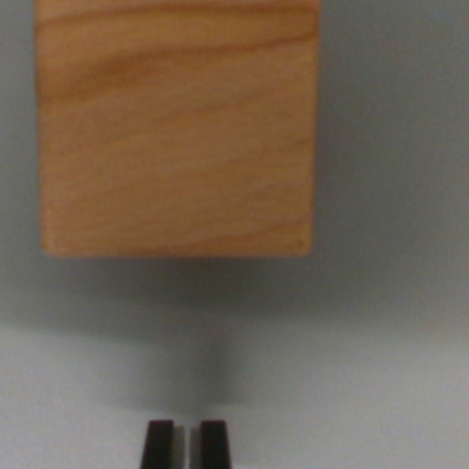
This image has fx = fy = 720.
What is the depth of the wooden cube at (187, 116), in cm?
11.4
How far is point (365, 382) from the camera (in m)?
0.161
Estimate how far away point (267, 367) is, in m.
0.160
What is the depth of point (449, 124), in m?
0.157
